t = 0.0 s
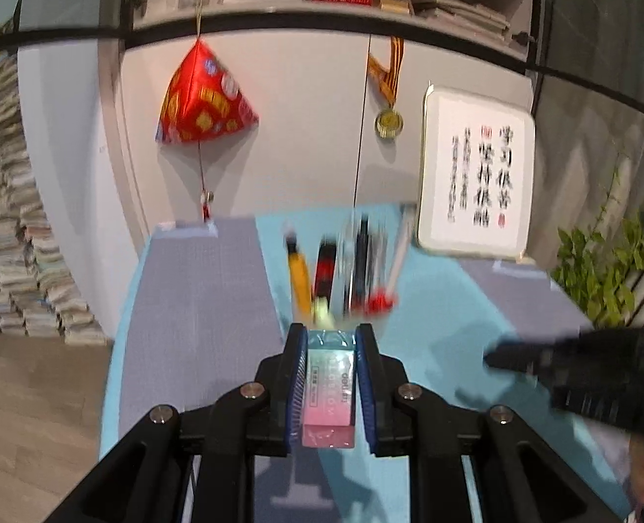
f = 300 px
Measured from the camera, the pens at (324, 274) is 9.0 inches away.
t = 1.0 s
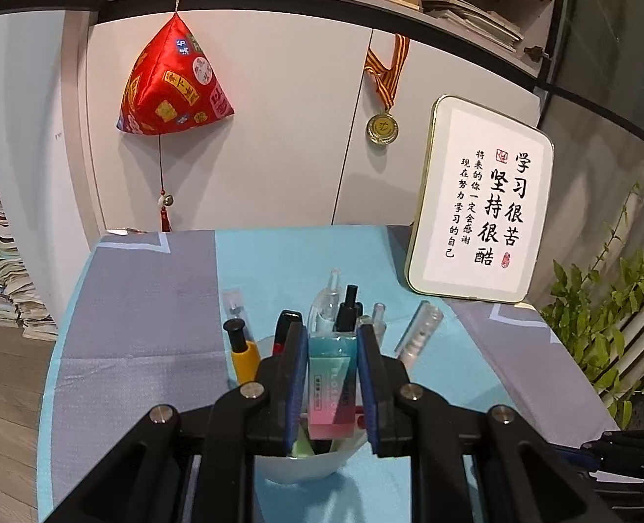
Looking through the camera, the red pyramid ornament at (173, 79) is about 12.1 inches away.
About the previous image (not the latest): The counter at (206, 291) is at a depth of 13.1 inches.
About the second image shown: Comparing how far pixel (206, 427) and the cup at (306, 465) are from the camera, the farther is the cup at (306, 465).
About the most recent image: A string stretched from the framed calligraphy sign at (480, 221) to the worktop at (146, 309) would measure 15.2 inches.
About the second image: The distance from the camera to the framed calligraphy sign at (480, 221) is 12.9 inches.
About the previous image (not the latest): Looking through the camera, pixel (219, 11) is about 16.4 inches away.
